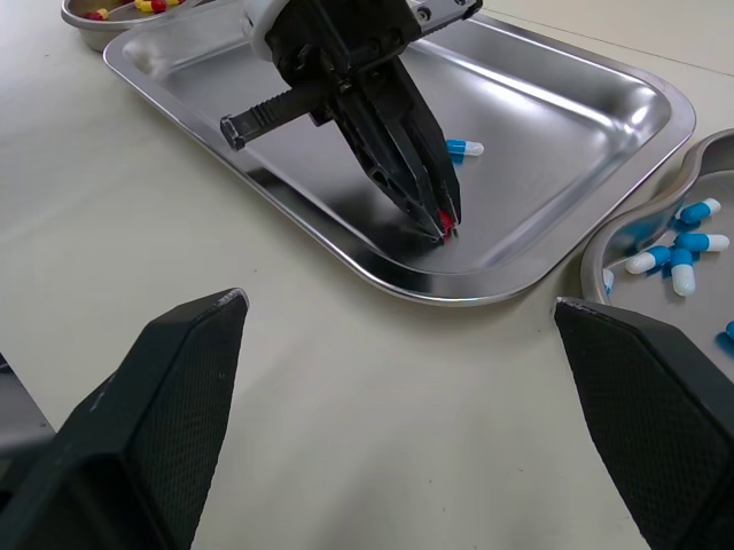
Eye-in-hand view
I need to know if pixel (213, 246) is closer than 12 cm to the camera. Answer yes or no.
no

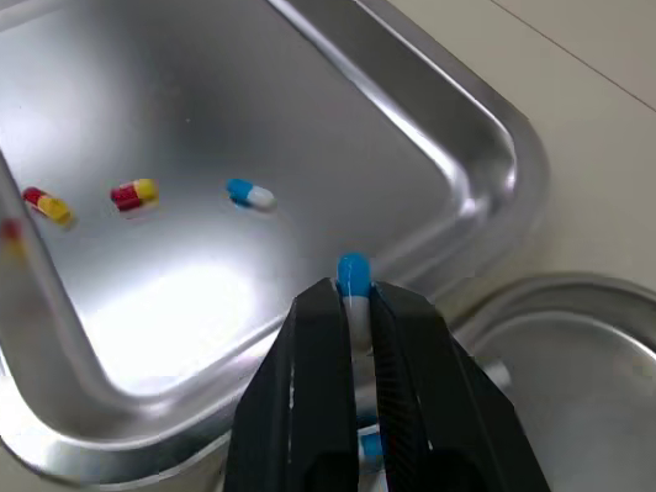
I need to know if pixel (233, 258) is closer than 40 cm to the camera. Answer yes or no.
yes

